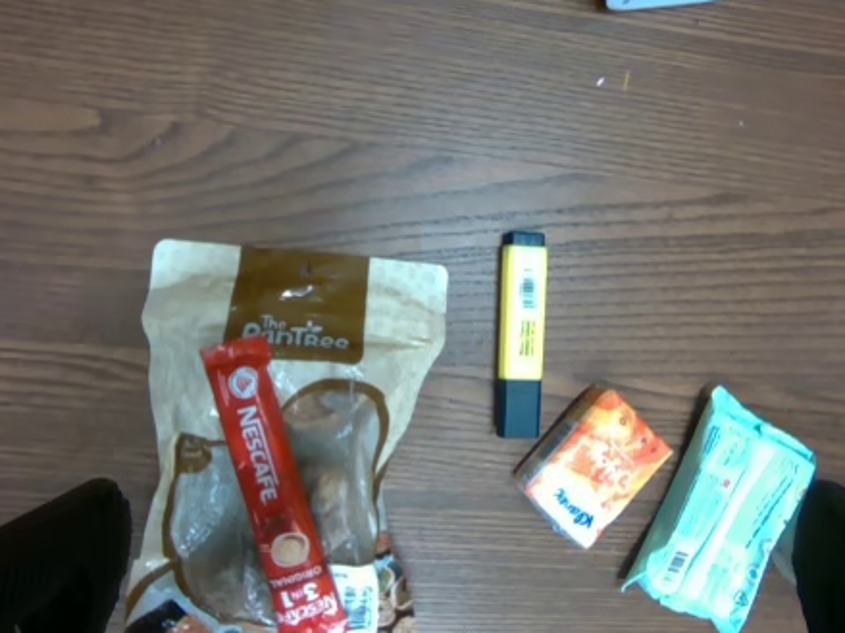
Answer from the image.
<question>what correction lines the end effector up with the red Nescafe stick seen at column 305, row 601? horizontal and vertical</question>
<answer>Left by 2.9 in and down by 7.8 in</answer>
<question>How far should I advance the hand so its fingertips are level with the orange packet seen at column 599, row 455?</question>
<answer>Approximately 7.9 in</answer>
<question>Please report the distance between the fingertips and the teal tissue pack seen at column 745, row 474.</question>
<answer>Approximately 12.7 in</answer>
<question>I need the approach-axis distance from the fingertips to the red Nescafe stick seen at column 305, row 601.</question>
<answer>Approximately 5.4 in</answer>
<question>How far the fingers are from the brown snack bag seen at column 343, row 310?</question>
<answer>Approximately 9.7 in</answer>
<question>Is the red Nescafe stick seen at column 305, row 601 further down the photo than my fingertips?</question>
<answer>Yes</answer>
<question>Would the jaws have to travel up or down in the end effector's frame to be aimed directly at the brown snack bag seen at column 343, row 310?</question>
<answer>Down</answer>
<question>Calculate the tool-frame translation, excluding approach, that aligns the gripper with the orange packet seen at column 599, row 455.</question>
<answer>Right by 3.2 in and down by 6.3 in</answer>
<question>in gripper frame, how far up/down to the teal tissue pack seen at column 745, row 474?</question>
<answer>Down by 7.1 in</answer>
